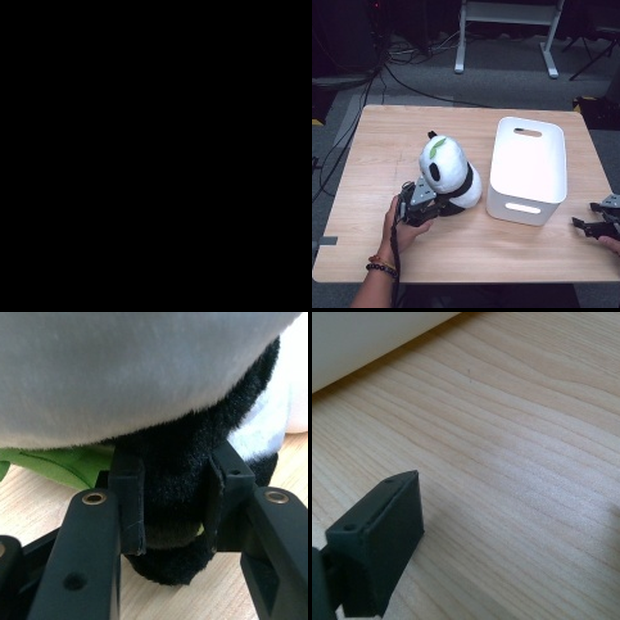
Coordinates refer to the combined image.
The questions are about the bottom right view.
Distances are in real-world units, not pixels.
How much is the distance from the point at column 547, row 492 to the point at column 412, row 501? A rough figure will do.
Answer: Roughly 52 mm.
Compare the depth of the point at column 412, row 501 and the point at column 347, row 399; which is closer to the camera?
Answer: The point at column 412, row 501, it seems.
At what distance from the camera does the point at column 339, row 484 appear? A rough figure will do.
Answer: The depth is 119 mm.
How far off is the point at column 547, row 492 from whoever took this picture? A rough figure will do.
Answer: 107 mm.
how far between the point at column 347, row 399 and the point at column 551, row 511
A rough figure will do.
Answer: They're about 108 mm apart.
Find the distance between the point at column 551, row 511 and the camera. A rough figure will do.
Answer: I'd estimate 103 mm.
